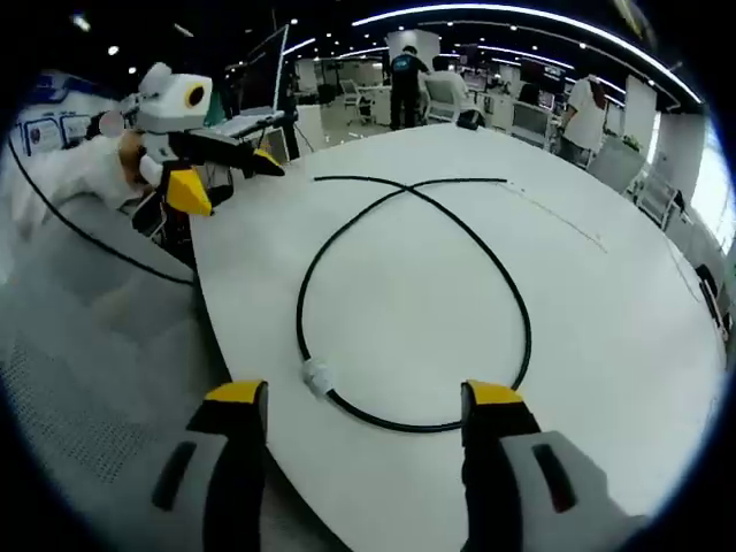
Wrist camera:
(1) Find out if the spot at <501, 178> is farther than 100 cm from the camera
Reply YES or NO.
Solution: NO
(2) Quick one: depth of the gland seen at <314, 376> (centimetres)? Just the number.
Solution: 18.7
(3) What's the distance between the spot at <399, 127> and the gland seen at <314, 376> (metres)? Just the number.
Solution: 3.790
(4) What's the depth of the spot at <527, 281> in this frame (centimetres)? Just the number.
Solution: 26.4
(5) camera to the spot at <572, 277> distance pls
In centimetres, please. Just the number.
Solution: 26.2
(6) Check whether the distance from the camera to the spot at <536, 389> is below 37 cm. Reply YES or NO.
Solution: YES
